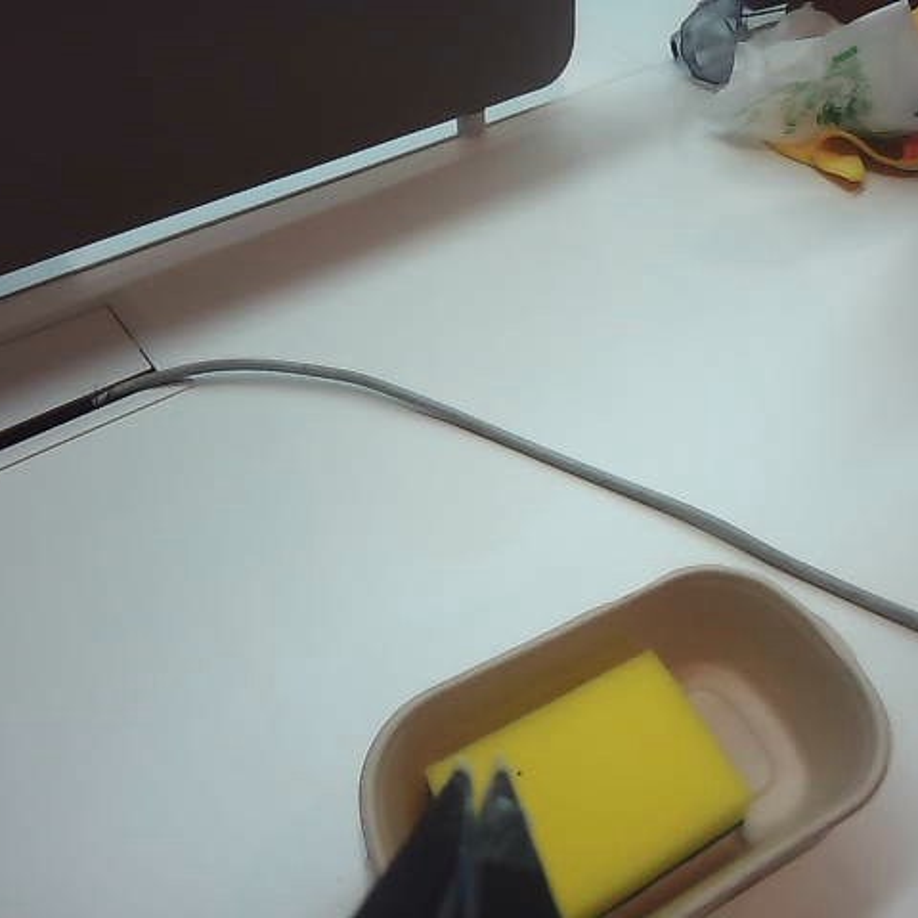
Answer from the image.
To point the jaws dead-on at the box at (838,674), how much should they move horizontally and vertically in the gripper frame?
It's 12.2 cm to the right and 5.4 cm down.
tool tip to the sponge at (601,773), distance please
11.5 cm away.
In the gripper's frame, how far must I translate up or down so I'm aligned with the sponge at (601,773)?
It's 7.6 cm down in the gripper's frame.
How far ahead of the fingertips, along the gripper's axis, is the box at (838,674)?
The box at (838,674) is 11.6 cm ahead.
